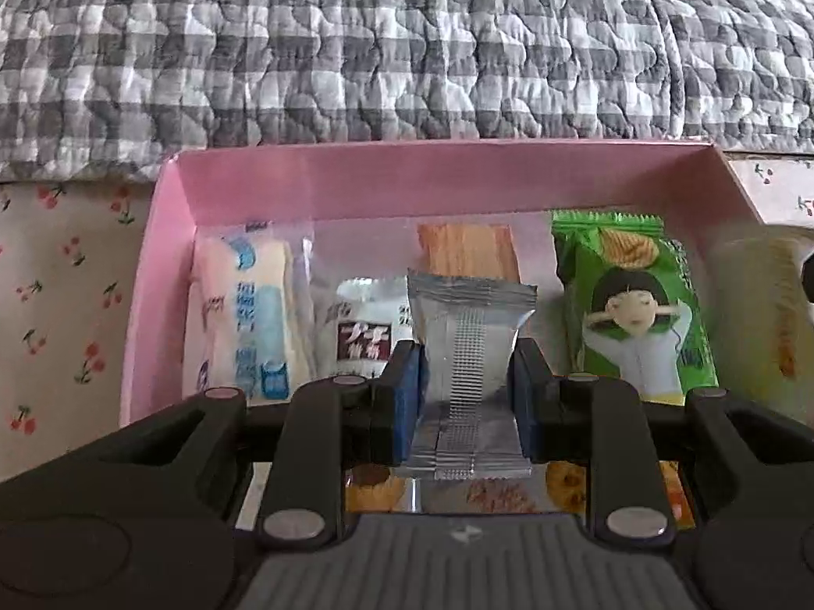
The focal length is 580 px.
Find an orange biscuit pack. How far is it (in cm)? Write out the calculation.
Location: (464, 247)
Edges: (420, 248), (515, 253)
Apparent size = sqrt((515 - 420)**2 + (253 - 248)**2) = 95 px
Actual size ~ 3.7 cm
Depth = focal length * actual size / apparent size = 580 * 3.7 / 95 = 22.6 cm
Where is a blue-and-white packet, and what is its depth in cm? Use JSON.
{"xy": [247, 313], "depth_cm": 18.5}
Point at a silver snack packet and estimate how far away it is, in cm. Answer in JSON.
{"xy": [469, 352], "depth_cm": 14.0}
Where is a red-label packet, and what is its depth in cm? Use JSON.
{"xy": [363, 331], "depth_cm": 18.9}
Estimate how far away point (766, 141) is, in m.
0.300
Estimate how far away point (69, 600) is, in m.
0.039
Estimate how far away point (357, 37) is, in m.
0.251
